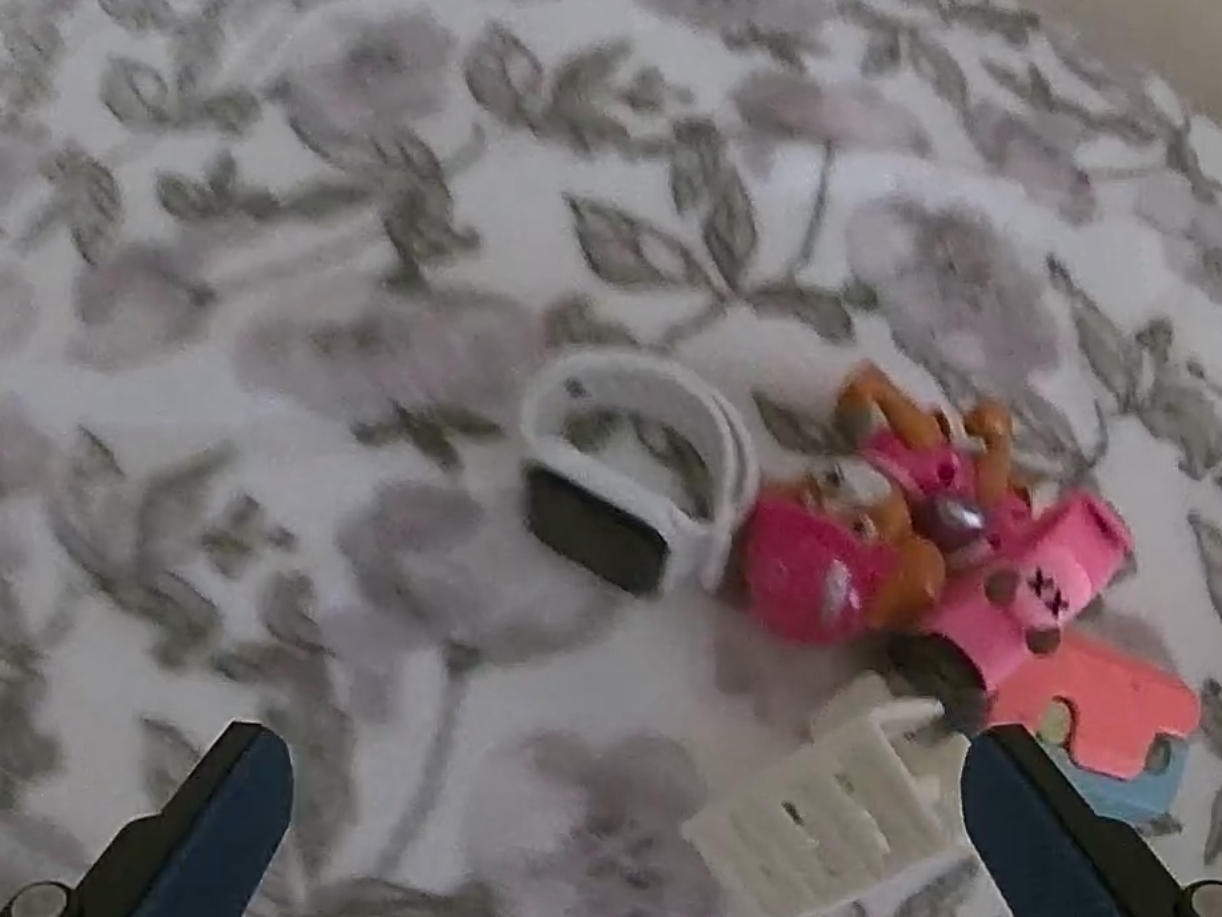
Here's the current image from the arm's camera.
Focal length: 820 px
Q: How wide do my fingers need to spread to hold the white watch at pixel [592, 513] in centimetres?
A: 5 cm
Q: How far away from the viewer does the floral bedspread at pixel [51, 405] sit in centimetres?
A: 20 cm
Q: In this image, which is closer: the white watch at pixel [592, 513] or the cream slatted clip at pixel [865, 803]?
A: the cream slatted clip
